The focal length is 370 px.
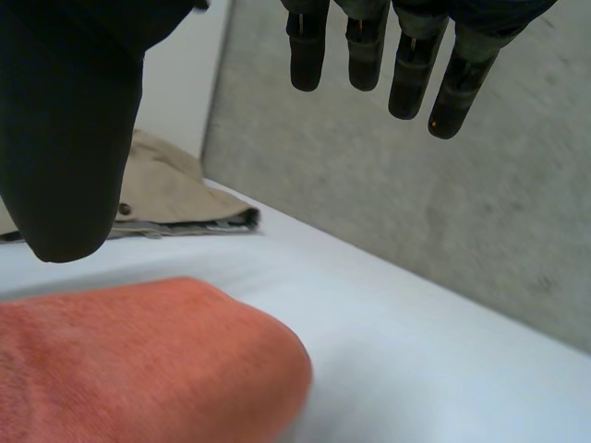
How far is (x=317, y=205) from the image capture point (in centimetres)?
76.1

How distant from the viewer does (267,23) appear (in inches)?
31.36

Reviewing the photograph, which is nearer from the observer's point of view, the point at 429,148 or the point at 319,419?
the point at 319,419

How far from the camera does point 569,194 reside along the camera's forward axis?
1.684ft

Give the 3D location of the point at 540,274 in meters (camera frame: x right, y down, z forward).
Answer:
(0.373, 0.084, 0.542)

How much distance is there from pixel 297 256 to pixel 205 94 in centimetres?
52.0

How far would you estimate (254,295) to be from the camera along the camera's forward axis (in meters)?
0.420

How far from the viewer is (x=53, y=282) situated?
1.136 ft

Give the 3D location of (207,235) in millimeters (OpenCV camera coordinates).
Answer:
(-128, 26, 549)

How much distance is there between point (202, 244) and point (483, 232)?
1.443ft

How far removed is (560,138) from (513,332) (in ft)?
0.936

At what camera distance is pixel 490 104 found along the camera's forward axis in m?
0.562

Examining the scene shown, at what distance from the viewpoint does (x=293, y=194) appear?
79.4 cm

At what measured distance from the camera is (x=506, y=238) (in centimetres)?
56.4

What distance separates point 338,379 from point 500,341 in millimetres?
288

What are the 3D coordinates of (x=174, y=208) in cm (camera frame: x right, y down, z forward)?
(-18.0, -1.6, 55.7)

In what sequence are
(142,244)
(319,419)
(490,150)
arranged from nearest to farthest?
(319,419) → (142,244) → (490,150)

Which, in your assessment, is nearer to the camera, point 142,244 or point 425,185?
point 142,244

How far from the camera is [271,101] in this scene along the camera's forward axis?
80.7cm

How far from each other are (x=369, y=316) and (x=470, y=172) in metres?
0.308

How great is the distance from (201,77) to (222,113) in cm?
9.4

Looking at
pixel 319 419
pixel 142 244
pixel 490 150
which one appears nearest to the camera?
pixel 319 419

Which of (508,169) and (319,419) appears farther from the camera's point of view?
(508,169)
